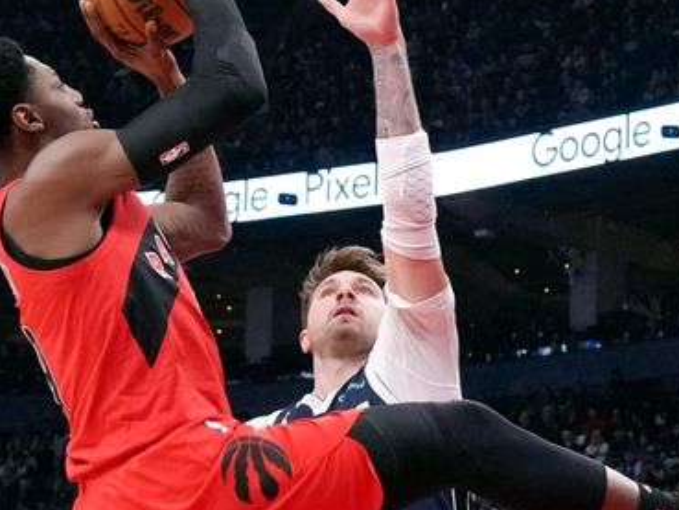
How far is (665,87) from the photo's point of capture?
1034 inches

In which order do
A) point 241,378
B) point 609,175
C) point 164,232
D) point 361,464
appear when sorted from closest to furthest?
1. point 361,464
2. point 164,232
3. point 609,175
4. point 241,378

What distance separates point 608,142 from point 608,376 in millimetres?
3829

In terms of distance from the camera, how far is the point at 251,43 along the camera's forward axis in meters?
4.19

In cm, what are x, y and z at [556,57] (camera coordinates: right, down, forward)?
(334, -303, 2952)

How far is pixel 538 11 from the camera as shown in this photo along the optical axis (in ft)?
103

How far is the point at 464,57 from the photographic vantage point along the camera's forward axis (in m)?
31.1

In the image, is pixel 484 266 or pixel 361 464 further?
pixel 484 266

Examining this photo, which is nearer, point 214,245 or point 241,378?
point 214,245

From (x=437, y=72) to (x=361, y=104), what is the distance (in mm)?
1338

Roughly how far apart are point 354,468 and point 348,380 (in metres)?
1.03

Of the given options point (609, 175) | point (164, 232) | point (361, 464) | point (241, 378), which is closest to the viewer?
point (361, 464)

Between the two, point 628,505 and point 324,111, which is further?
point 324,111

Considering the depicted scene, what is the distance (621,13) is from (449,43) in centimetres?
303

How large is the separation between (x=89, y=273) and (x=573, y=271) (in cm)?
2731

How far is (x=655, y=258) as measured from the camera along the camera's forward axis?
31924 millimetres

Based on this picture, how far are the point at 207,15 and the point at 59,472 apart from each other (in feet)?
84.7

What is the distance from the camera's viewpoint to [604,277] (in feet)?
102

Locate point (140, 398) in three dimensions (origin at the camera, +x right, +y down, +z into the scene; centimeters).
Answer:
(-40, 29, 393)

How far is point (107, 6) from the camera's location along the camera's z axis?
177 inches

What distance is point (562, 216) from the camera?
30.2 m

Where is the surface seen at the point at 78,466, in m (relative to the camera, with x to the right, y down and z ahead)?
(-0.54, 0.44, 4.02)

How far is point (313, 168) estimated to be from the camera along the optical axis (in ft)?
93.7
